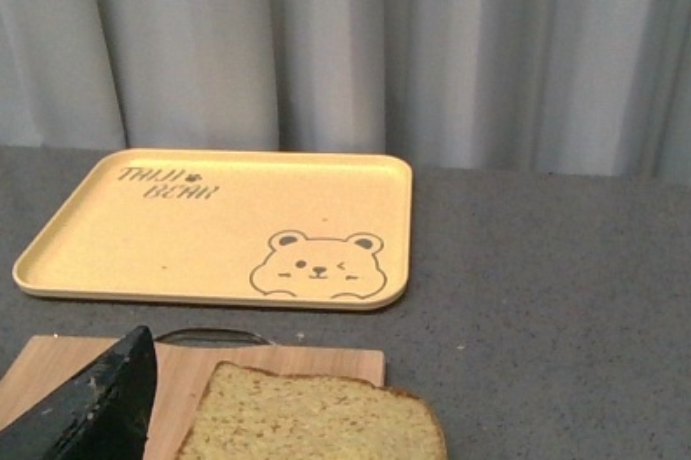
Operator: Along the gripper's pointing direction, would the cutting board at column 49, row 359 lie beyond a 0.1 meters advance? Yes or no?
Robot: Yes.
Operator: Would you say the end effector should go up or down, in its camera view, to point directly at the cutting board at column 49, row 359?
Robot: Down.
Operator: You're trying to reach the cutting board at column 49, row 359. Move left or right?
Robot: Left.
